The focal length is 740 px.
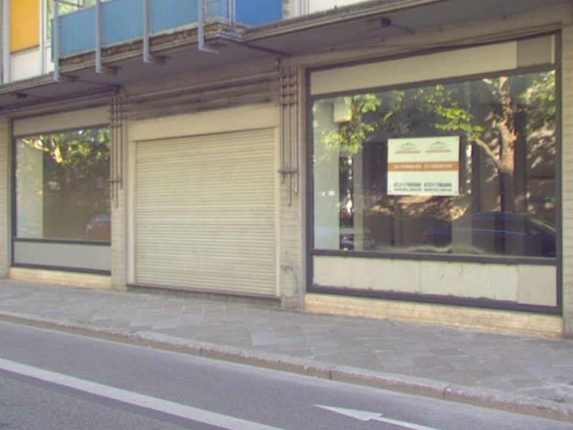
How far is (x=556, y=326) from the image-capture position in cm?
823

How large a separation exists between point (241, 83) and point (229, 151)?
1.05 metres

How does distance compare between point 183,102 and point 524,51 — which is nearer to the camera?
point 524,51

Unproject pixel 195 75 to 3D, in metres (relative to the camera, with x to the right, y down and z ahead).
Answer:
(-1.46, -2.16, 11.79)

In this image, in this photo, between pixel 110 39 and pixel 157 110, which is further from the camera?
pixel 157 110

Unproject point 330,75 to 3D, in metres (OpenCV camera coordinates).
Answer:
(0.59, -1.86, 10.20)

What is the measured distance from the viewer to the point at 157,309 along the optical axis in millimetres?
10884

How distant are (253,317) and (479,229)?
6304 mm

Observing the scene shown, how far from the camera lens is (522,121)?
15999 mm

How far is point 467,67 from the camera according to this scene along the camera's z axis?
8876 millimetres

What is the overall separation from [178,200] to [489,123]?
21.1 ft

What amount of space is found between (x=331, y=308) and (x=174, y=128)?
4.15 m

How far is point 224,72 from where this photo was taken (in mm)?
11346

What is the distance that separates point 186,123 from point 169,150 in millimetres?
589

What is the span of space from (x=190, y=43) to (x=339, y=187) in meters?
2.94

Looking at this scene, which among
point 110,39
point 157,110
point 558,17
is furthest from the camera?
point 157,110

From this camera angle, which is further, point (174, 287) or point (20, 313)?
point (174, 287)

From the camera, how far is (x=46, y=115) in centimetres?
1462

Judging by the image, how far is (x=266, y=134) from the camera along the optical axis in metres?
10.9

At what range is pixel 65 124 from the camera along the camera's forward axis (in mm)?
14271

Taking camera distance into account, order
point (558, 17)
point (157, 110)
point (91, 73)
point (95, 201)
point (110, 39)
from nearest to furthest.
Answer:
point (558, 17)
point (110, 39)
point (91, 73)
point (157, 110)
point (95, 201)

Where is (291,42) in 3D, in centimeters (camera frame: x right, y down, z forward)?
(6, -220, 973)

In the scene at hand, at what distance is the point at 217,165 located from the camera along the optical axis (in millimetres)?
11637
